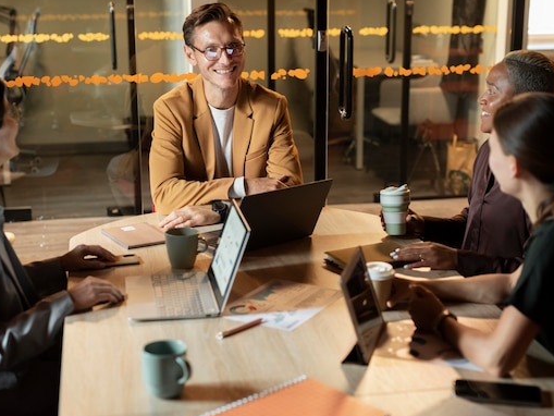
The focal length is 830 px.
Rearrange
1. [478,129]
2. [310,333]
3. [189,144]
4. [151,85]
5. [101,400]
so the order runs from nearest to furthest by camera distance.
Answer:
1. [101,400]
2. [310,333]
3. [189,144]
4. [151,85]
5. [478,129]

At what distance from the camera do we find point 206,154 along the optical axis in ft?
9.67

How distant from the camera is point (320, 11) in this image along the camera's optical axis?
15.5 ft

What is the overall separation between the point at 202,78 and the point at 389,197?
3.14ft

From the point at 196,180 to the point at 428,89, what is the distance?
2832 millimetres

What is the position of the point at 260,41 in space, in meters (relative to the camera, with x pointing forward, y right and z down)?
(5.00, -0.10, -1.00)

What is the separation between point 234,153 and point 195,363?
58.2 inches

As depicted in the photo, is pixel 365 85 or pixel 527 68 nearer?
pixel 527 68

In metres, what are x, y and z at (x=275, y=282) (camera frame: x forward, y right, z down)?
(2.04, 0.00, 0.18)

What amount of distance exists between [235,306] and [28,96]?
322 centimetres

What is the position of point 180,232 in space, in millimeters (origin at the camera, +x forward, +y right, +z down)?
(2161, -253, 64)

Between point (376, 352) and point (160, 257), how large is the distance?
85 cm

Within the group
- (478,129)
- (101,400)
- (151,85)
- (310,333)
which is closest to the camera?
(101,400)

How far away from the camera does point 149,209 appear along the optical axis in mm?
4927

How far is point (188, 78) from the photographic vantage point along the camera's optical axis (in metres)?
4.66

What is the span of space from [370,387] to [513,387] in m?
0.25

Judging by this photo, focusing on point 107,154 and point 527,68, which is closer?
point 527,68

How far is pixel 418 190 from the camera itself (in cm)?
561

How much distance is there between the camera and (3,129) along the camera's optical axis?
1.90 meters

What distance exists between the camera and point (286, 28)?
4.96 m

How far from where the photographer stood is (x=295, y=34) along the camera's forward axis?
16.3ft

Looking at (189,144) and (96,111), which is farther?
(96,111)

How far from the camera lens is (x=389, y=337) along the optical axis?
5.57ft
